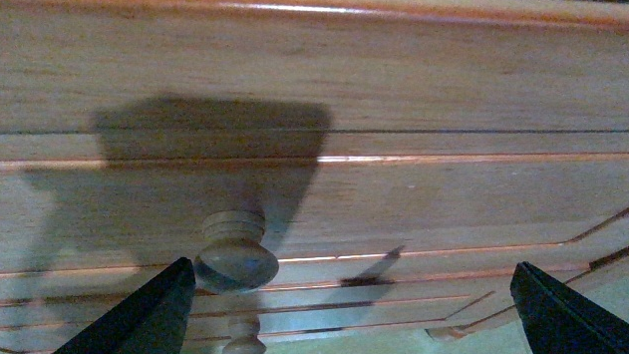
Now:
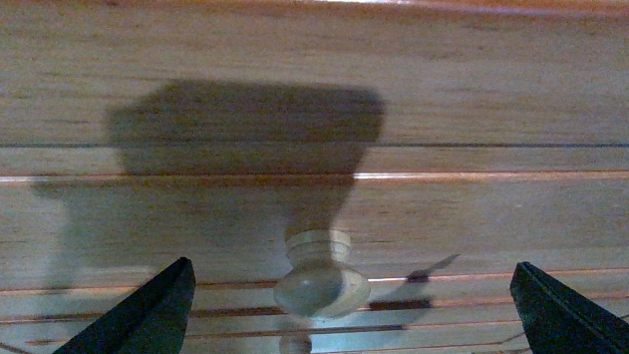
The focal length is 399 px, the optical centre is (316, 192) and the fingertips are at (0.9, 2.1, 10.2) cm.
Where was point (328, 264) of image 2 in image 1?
[235, 243]
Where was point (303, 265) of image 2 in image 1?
[214, 244]
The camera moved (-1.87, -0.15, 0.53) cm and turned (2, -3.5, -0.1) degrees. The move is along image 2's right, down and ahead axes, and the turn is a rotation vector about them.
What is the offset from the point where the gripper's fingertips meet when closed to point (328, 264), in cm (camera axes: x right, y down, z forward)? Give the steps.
Match in image 1: (235, 243)
Lens distortion: small
With the camera's turn undone = (235, 243) rotated by (-2, 3.5, 0.1) degrees = (260, 256)
Shift in x = 260 - 328 = -68 px
Pixels from centre = 260 - 316 = -56 px
Depth = (focal length * move right - pixels from centre * move ahead) / shift = (399 * (-1.87) - (-56) * 0.53) / (-68) = (-746.13 - (-29.68)) / (-68) = -716.45 / (-68) = 10.5 cm
Right of the camera = (x - centre x) * depth / focal length = (328 - 316) * 10.5 / 399 = 0.3 cm
Down from the camera = (y - centre y) * depth / focal length = (264 - 192) * 10.5 / 399 = 1.9 cm
Offset = (right, down, depth) - fingertips = (0.3, 1.9, 10.5) - (0.9, 2.1, 10.2) = (-0.6, -0.2, 0.3) cm
Between the fingers? yes
